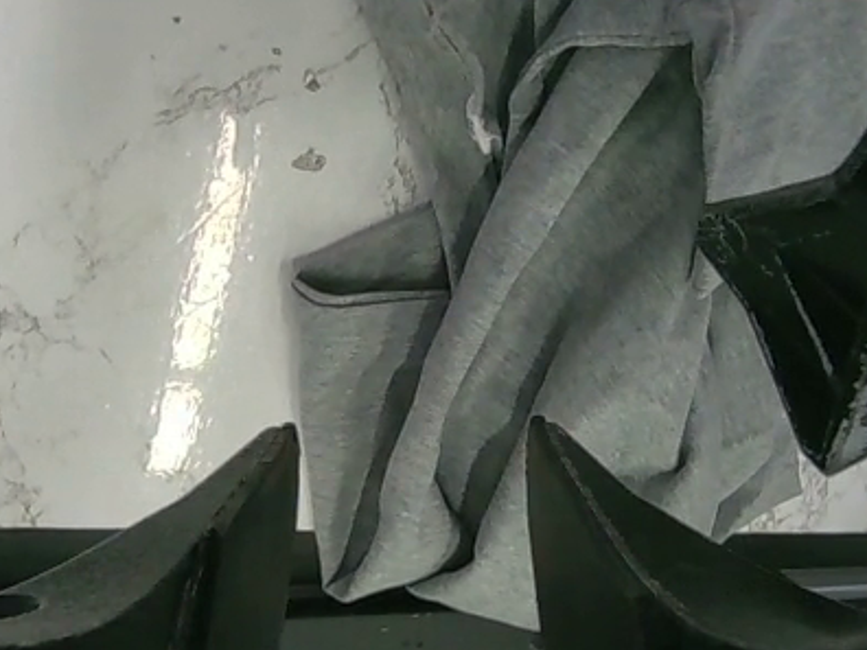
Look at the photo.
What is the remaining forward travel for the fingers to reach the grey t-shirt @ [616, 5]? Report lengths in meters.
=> roughly 0.16m
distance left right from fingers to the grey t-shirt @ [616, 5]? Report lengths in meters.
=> right by 0.06m
